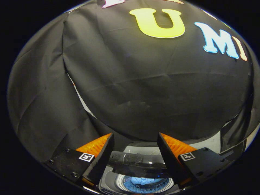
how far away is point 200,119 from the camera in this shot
Maybe 463 mm.

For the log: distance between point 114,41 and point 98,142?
Just about 421 mm.

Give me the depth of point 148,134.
Estimated at 592 mm.

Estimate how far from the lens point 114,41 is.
Point 114,41 sits about 315 mm away.

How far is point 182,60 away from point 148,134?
Around 600 mm.

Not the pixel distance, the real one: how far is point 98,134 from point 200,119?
About 740 mm apart.

